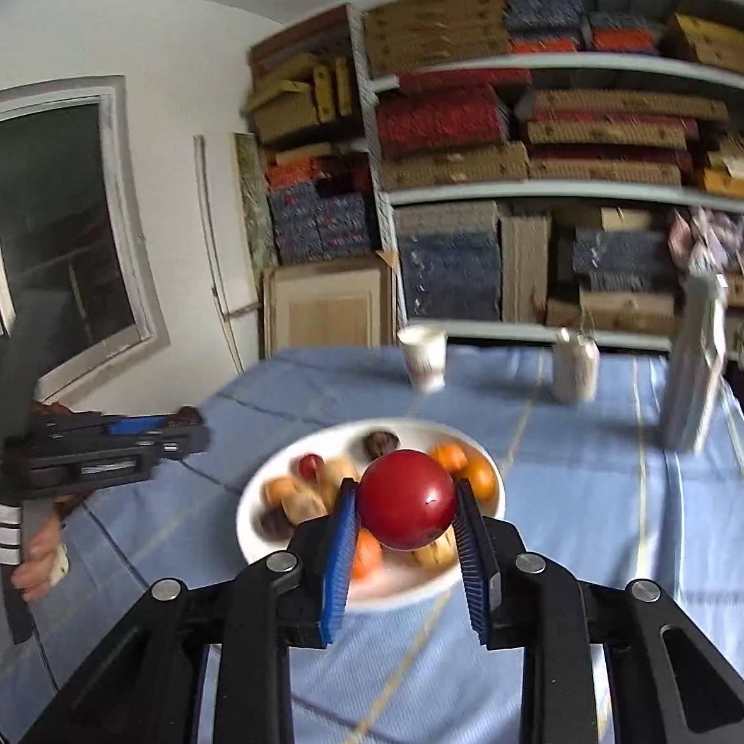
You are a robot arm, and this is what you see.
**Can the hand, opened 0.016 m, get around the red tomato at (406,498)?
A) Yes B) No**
B

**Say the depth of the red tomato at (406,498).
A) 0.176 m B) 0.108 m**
B

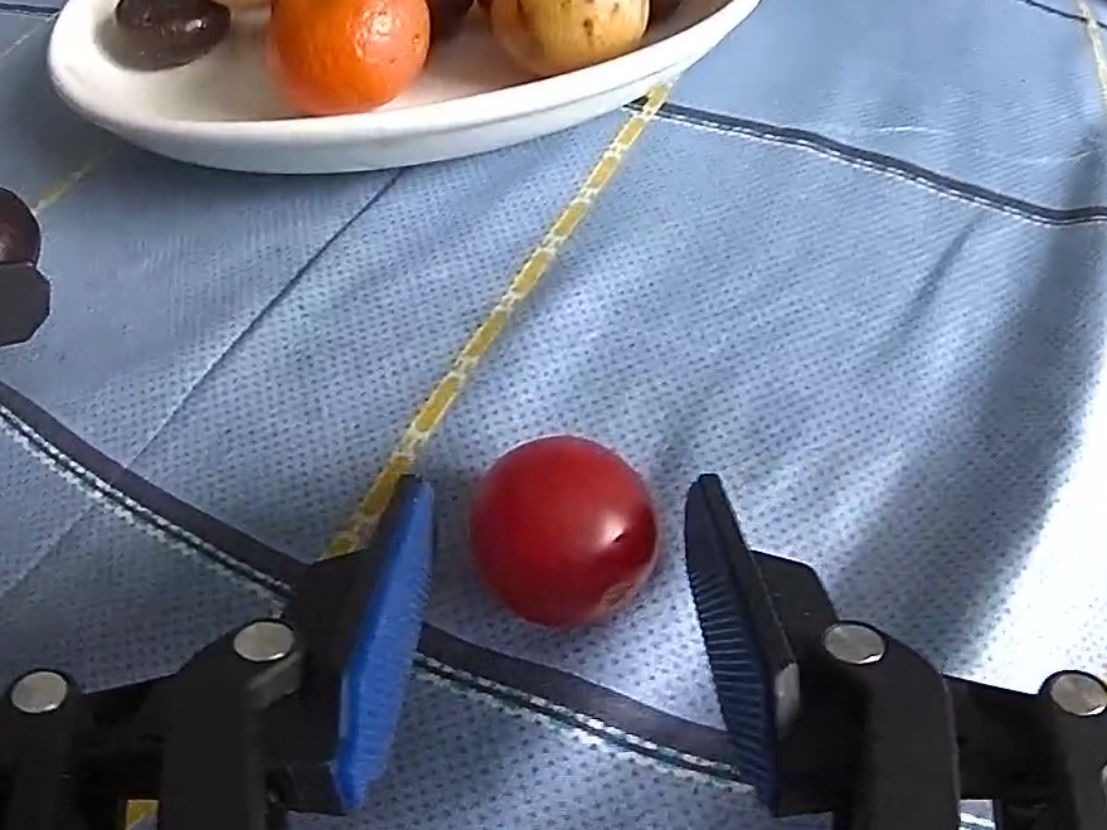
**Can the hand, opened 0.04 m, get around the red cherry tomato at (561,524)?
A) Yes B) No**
A

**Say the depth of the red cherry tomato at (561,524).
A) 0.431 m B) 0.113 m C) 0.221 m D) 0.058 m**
B

